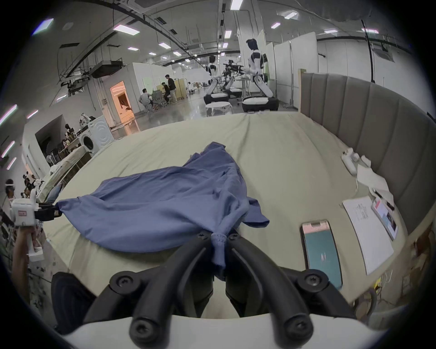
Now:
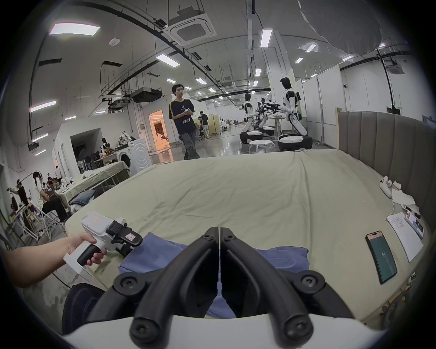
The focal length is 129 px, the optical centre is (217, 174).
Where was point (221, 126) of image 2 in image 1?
[188, 89]
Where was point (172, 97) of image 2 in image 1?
[134, 66]
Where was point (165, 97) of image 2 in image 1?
[126, 67]
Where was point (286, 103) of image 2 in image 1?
[251, 64]
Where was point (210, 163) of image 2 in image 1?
[155, 134]
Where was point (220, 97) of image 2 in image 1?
[187, 60]
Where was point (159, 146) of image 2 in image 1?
[124, 119]
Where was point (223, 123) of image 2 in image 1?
[191, 86]
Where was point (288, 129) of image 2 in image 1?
[257, 91]
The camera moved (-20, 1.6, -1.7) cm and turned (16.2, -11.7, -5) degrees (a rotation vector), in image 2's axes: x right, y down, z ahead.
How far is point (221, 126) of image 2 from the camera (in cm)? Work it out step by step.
Same point in image 1: (188, 89)
Lens distortion: too large to triangulate
Depth by eye ≈ 742.8 cm
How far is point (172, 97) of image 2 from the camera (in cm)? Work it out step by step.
Same point in image 1: (134, 66)
Lens distortion: too large to triangulate
Depth by eye ≈ 643.5 cm
